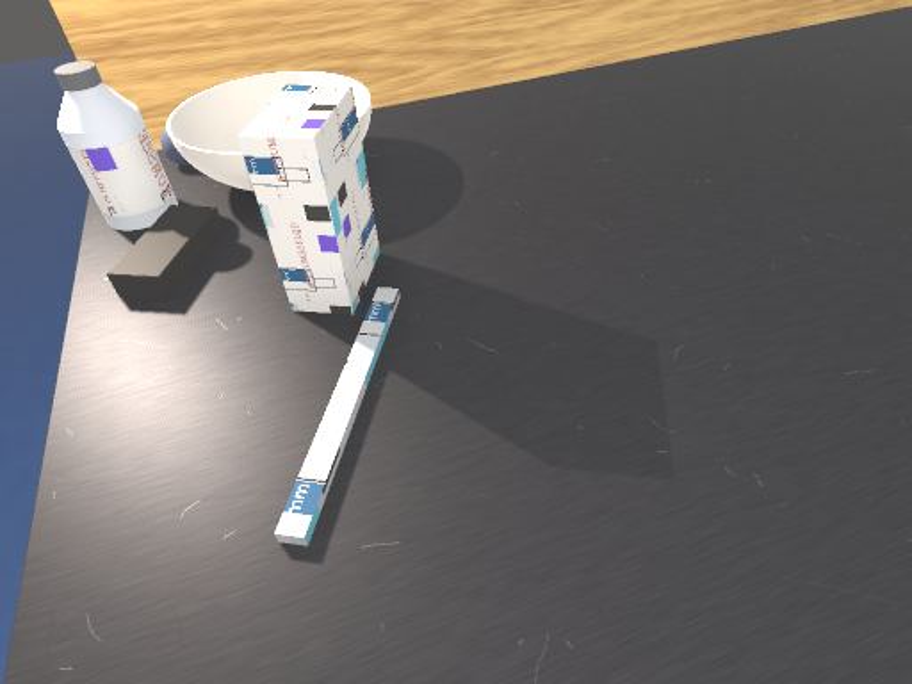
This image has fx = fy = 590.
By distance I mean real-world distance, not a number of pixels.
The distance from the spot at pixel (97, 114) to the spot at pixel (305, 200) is 9.4 in.
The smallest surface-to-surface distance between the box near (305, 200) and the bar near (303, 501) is 0.5 in.
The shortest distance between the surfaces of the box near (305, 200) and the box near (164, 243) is 4.0 in.
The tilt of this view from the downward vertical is 46°.
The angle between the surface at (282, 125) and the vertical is 90°.
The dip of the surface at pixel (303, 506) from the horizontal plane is 1°.
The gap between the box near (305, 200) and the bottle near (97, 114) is 6.6 in.
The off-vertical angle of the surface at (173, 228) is 90°.
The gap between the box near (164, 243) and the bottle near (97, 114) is 0.9 in.
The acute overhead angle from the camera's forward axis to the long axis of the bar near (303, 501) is 12°.
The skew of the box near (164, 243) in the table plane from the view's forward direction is 11°.
